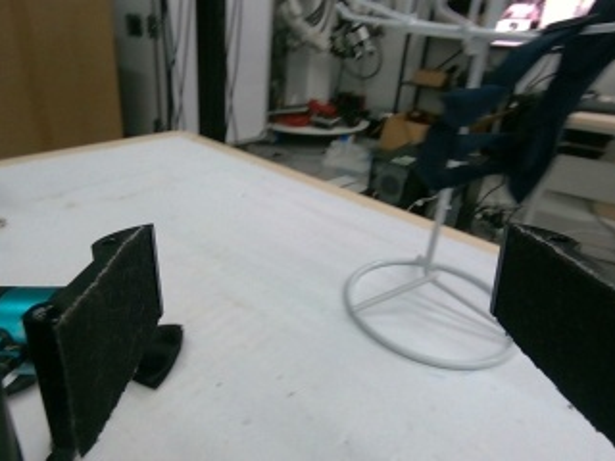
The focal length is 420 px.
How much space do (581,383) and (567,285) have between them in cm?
1.8

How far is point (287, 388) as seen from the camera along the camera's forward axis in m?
0.257

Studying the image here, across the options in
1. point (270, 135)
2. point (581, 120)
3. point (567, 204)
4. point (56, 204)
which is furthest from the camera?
point (270, 135)

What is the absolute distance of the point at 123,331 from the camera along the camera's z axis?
0.266ft

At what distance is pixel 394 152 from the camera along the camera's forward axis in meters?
1.752

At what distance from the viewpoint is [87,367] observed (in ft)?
0.220

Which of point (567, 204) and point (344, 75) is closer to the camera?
point (567, 204)

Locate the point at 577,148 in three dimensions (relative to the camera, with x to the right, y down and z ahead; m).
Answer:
(1.352, -0.410, 2.170)

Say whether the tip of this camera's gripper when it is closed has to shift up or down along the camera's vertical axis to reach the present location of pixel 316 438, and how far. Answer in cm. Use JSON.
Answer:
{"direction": "down", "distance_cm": 10.6}

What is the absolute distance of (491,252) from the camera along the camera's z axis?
44.8 centimetres

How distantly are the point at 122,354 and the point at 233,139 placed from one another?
2.649m

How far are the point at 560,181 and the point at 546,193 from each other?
0.917m

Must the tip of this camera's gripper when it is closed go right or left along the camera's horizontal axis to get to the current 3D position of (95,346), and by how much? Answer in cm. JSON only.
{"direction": "left", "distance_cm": 3.9}

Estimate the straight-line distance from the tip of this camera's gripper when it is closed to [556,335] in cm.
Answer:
5.6

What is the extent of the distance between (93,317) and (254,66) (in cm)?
268.6

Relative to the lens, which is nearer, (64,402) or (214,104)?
(64,402)

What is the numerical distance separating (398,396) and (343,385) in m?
0.035

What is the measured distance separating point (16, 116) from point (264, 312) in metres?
1.788

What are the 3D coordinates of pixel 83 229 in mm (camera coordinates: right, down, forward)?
(-227, -1, 407)

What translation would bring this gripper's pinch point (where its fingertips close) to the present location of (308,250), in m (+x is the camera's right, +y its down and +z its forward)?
(-0.002, 0.011, 0.296)

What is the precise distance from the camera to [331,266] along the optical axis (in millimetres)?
389

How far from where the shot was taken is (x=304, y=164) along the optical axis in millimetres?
2634

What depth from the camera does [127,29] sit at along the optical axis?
2075 millimetres

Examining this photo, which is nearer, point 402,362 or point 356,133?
point 402,362

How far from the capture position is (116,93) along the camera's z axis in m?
1.894

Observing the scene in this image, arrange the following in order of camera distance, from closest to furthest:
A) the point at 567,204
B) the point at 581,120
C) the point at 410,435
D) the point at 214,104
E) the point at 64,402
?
the point at 64,402 → the point at 410,435 → the point at 581,120 → the point at 214,104 → the point at 567,204

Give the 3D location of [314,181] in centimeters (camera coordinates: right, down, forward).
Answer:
(0.9, -7.3, 62.6)
